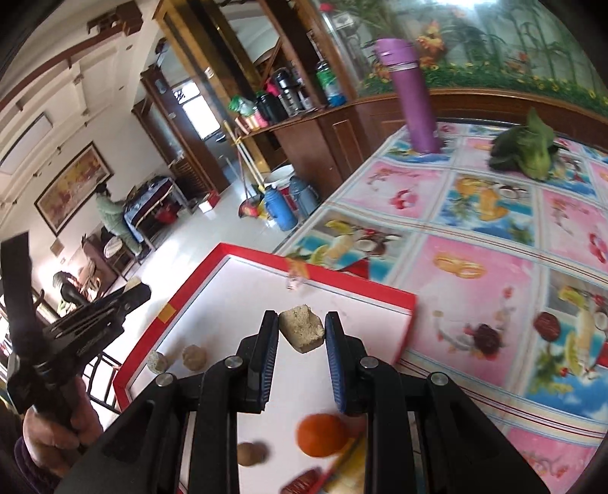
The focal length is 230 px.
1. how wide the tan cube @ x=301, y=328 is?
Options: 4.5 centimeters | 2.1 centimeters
2.1 centimeters
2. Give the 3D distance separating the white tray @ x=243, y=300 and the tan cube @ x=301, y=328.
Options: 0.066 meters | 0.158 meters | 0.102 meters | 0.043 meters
0.158 meters
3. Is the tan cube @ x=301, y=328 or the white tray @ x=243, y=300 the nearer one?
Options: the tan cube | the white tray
the tan cube
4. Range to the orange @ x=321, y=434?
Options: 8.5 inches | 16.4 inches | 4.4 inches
4.4 inches
